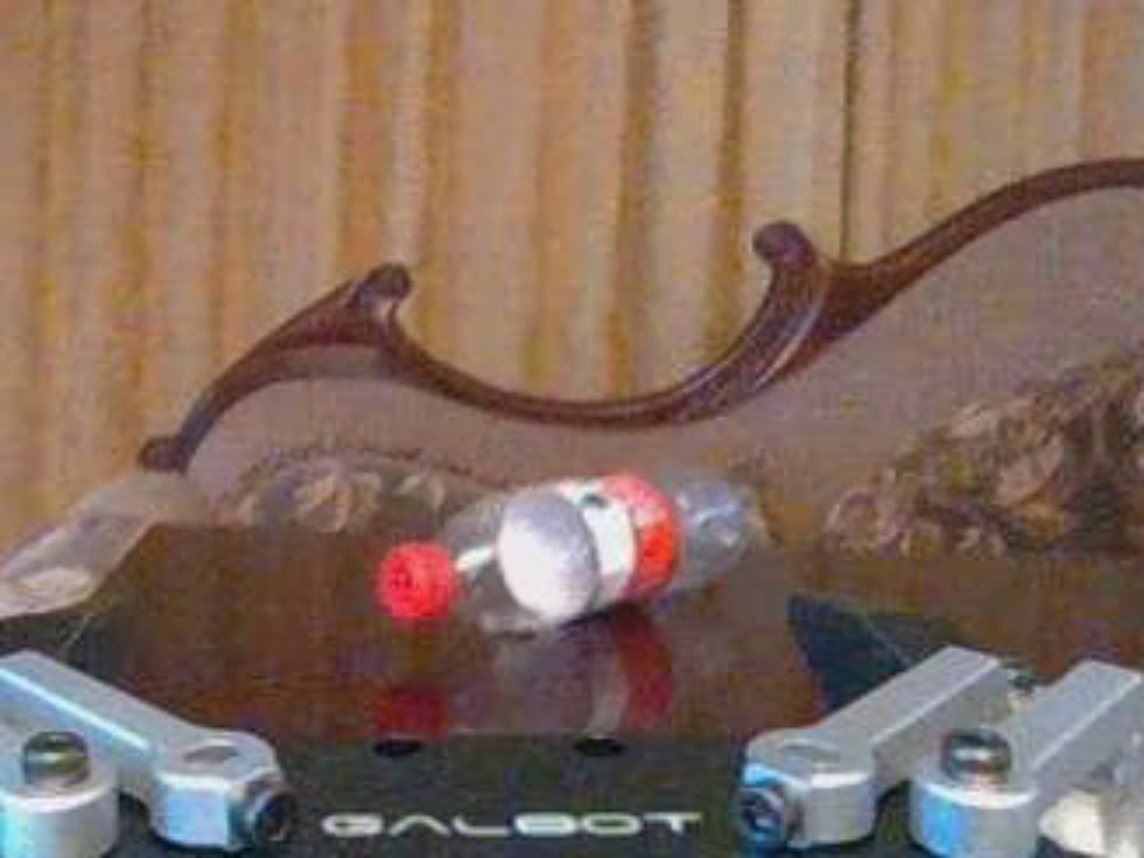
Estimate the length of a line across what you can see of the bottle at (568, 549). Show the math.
Physical span ≈ 6.2 cm
Edge pixels: (551, 481), (584, 613)
Apparent span = √((584 − 551)² + (613 − 481)²) = 136 px
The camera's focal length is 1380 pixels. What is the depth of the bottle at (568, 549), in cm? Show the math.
Distance = focal length × physical span / apparent span = 1380 × 6.2 / 136 = 62.9 cm
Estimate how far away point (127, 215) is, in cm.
250.8
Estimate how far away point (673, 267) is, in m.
2.437
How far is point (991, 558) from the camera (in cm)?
74.8
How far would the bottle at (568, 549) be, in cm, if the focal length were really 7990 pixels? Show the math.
Distance = focal length × physical span / apparent span = 7990 × 6.2 / 136 = 364.2 cm
